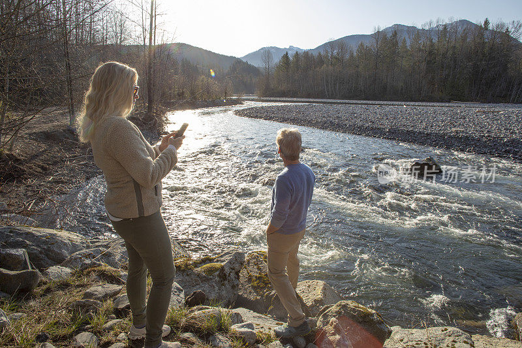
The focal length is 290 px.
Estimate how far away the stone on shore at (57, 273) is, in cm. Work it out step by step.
Edges: (43, 273), (71, 273)
Actual size: about 33.2 cm
Size in pixels = 71 - 43 = 28 px
Distance from the camera = focal length * actual size / size in pixels = 290 * 33.2 / 28 = 343.9 cm
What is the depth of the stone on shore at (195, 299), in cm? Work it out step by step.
Edges: (185, 298), (206, 298)
Actual size: about 24.1 cm
Size in pixels = 206 - 185 = 21 px
Distance from the camera = focal length * actual size / size in pixels = 290 * 24.1 / 21 = 332.8 cm
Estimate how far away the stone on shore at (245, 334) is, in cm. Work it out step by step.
Edges: (231, 332), (255, 332)
Actual size: about 22.4 cm
Size in pixels = 255 - 231 = 24 px
Distance from the camera = focal length * actual size / size in pixels = 290 * 22.4 / 24 = 270.7 cm
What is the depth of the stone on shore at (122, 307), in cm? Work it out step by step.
Edges: (121, 294), (121, 318)
Actual size: about 22.4 cm
Size in pixels = 318 - 294 = 24 px
Distance from the camera = focal length * actual size / size in pixels = 290 * 22.4 / 24 = 270.7 cm
